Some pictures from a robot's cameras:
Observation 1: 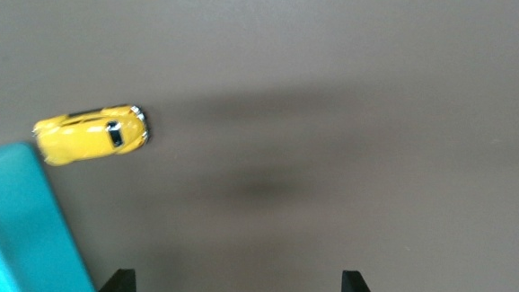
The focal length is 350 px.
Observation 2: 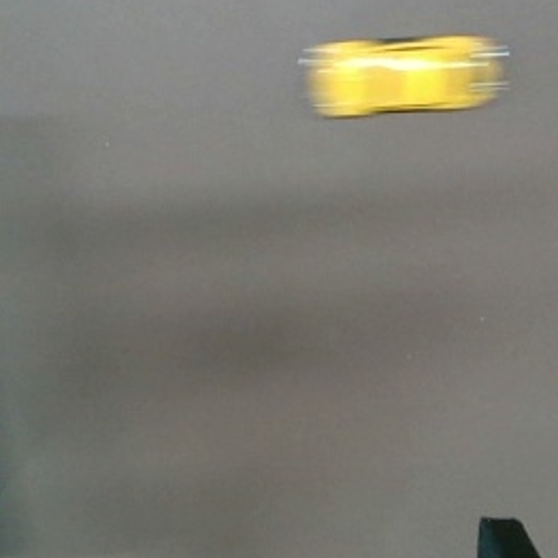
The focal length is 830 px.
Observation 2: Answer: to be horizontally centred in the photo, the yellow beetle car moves left.
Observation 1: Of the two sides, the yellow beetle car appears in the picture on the left.
